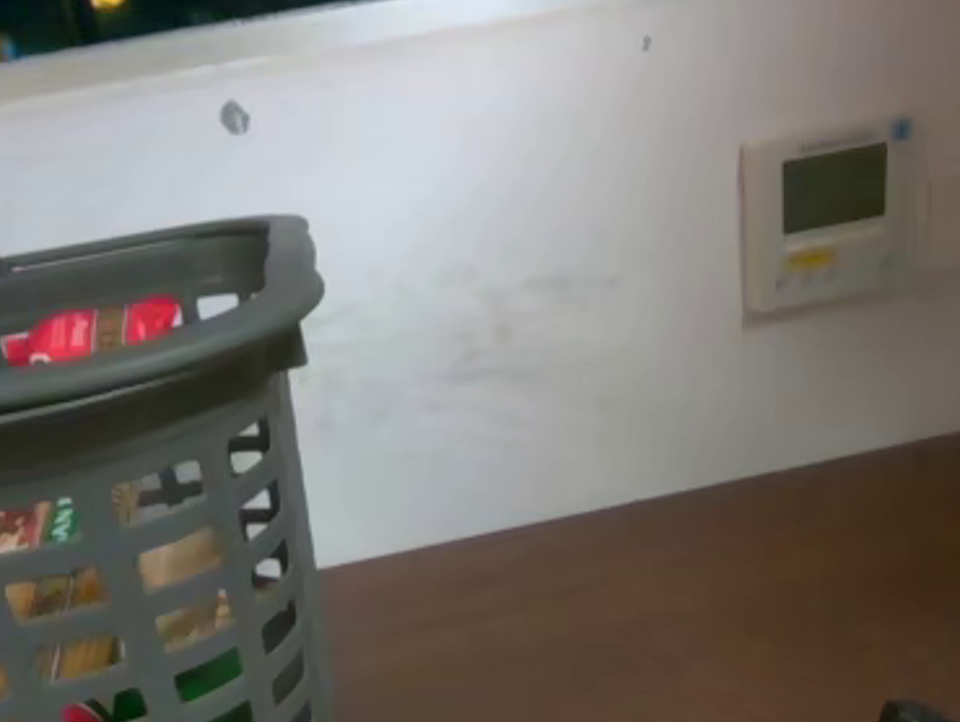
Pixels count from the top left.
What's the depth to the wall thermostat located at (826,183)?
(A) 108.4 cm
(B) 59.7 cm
(B)

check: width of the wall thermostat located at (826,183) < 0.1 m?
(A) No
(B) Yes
(A)

